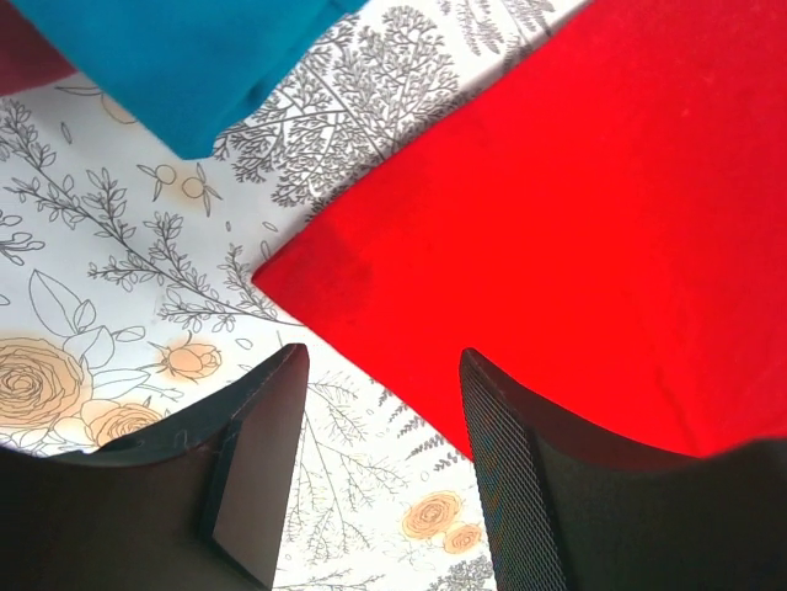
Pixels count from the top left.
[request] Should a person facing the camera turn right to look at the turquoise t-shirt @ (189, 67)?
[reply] yes
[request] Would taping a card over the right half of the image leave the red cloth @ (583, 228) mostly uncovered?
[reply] no
